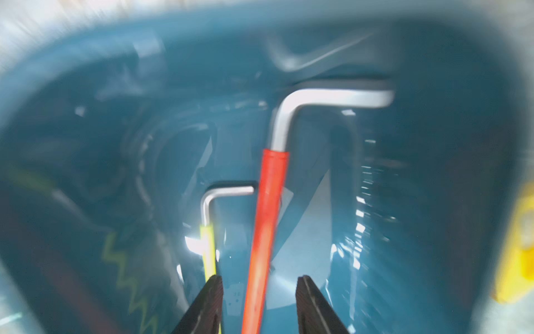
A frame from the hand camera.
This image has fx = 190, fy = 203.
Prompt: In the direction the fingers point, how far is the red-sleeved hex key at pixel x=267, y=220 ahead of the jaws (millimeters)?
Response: 27

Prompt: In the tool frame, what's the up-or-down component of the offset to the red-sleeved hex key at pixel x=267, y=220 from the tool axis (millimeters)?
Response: up by 14

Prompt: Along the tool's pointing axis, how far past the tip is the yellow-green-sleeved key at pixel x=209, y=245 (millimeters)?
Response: 27

